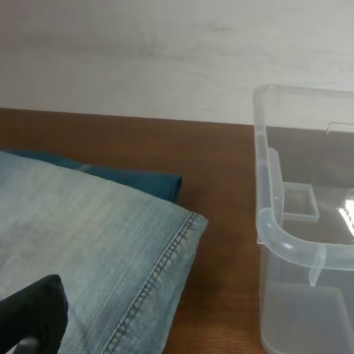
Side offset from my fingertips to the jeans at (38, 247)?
left 0.133 m
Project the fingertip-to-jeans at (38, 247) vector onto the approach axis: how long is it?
about 0.112 m
